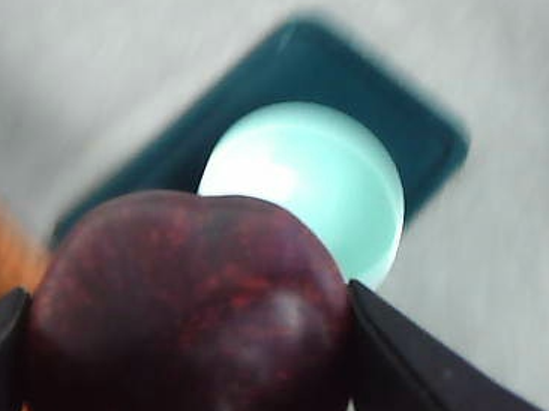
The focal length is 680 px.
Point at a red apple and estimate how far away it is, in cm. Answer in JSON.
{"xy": [189, 326], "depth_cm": 9.6}
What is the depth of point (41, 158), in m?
0.464
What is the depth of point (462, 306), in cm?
44.2
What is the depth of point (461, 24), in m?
0.523
